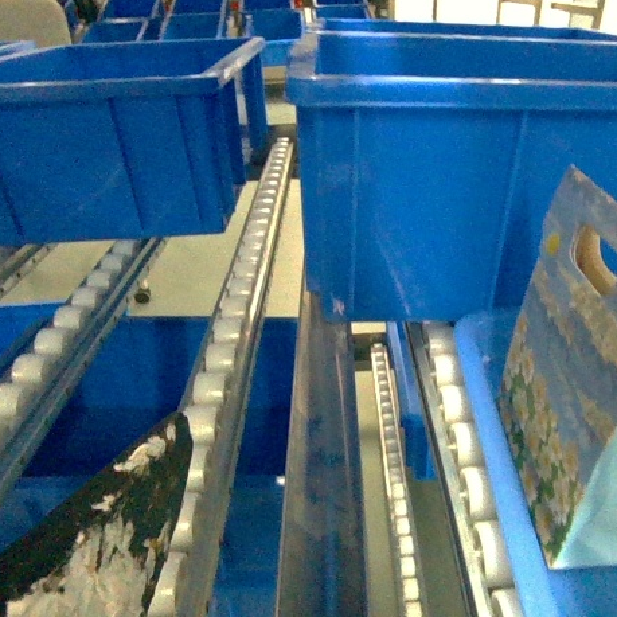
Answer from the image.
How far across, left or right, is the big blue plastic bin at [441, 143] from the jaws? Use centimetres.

3.4 to the right

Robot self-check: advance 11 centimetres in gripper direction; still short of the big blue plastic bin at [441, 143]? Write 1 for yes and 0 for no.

1

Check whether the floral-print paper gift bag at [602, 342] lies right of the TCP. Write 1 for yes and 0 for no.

1

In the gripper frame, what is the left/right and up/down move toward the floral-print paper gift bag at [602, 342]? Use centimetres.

8.5 to the right, 5.4 down

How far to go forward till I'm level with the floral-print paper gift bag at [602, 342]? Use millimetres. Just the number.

106

